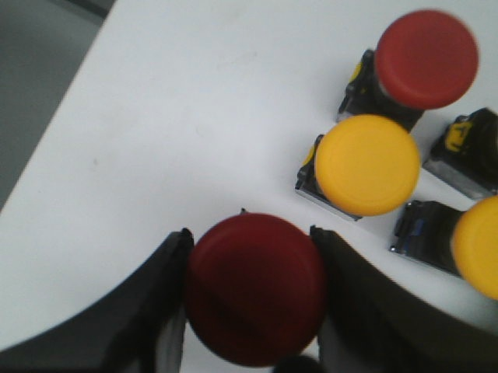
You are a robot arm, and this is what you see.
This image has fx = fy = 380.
Question: is the yellow button @ x=367, y=165 over 6 centimeters wide
[A] Yes [B] No
Answer: [B] No

Question: So how far is the white table @ x=179, y=116 from the yellow button @ x=367, y=165?
[A] 6.2 centimeters [B] 12.3 centimeters [C] 48.8 centimeters [D] 24.5 centimeters
Answer: [B] 12.3 centimeters

Question: distance camera the yellow button @ x=367, y=165
[A] 7.2 centimeters [B] 14.2 centimeters
Answer: [B] 14.2 centimeters

